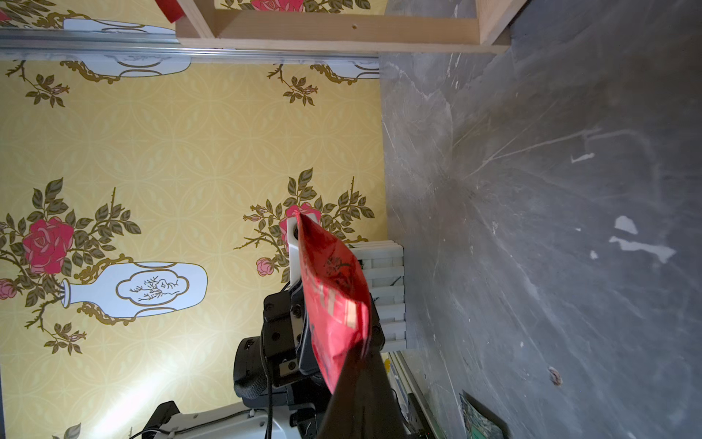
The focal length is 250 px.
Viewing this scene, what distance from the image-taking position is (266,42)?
0.531 feet

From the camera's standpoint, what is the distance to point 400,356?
20.46 inches

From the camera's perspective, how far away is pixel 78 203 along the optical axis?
594 millimetres

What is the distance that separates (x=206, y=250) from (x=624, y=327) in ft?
2.390

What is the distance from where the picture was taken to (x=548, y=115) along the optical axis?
0.157 m

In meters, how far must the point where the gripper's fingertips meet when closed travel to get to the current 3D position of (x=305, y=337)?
0.102

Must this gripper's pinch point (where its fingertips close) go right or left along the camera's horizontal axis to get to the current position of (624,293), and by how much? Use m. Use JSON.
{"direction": "right", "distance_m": 0.128}

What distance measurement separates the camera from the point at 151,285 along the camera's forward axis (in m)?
0.614

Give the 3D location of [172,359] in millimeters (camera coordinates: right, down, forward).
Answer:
(-469, 326, 621)

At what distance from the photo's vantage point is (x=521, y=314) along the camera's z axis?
184 millimetres

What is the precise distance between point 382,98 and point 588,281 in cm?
55.4

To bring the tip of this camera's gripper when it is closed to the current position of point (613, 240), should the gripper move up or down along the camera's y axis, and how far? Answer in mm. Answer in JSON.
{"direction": "up", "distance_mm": 41}

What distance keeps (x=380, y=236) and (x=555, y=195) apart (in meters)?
0.538

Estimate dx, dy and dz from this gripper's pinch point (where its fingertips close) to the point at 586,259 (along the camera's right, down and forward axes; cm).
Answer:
(12.5, -3.1, 4.1)

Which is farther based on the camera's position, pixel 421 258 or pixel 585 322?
pixel 421 258

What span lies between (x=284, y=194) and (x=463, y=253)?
1.677ft

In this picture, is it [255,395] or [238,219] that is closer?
[255,395]

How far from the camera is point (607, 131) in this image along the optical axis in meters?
0.125

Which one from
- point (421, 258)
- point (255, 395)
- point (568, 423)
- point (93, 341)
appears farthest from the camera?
point (93, 341)

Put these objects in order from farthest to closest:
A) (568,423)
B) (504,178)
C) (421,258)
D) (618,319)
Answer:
1. (421,258)
2. (504,178)
3. (568,423)
4. (618,319)

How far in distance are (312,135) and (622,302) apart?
653 mm

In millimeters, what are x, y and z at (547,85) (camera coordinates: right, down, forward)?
(120, -80, 157)

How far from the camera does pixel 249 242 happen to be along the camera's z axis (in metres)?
0.644

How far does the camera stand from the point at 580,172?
0.455 feet

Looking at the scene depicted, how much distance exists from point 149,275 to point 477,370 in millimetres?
739

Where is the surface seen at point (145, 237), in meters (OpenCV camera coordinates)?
(-0.530, 0.040, 0.613)

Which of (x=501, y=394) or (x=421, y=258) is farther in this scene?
(x=421, y=258)
